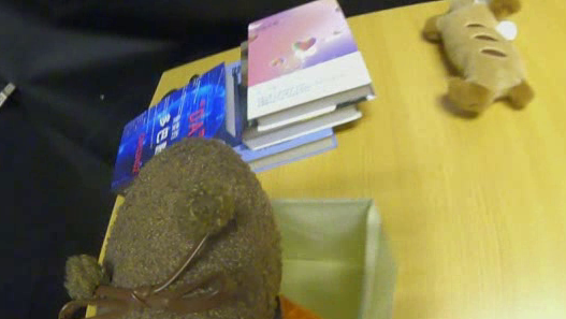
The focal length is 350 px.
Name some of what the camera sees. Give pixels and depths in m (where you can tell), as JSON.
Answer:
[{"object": "shoe", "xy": [190, 264]}, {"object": "storage box", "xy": [367, 275]}, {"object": "plush toy", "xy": [480, 55], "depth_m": 0.386}]

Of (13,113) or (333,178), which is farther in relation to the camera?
(13,113)

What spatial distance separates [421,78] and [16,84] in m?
0.95

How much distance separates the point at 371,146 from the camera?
454 mm

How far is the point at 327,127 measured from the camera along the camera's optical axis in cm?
44.5

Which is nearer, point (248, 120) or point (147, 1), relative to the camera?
point (248, 120)

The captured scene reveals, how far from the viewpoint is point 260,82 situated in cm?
46.1

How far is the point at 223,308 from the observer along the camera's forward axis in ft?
0.35

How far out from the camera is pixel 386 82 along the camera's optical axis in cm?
51.0

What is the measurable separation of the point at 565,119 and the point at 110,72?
99.0 centimetres

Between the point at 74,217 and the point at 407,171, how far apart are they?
84.7 centimetres

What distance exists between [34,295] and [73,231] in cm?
23.7

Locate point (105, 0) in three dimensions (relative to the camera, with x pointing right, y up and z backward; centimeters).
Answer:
(-38.8, 40.7, -63.6)

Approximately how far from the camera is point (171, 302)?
10.5cm

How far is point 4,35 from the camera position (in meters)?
0.64

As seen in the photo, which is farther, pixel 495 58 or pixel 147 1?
pixel 147 1

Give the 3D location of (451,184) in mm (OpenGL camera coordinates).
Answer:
(198, -33, -379)

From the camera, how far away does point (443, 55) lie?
496mm
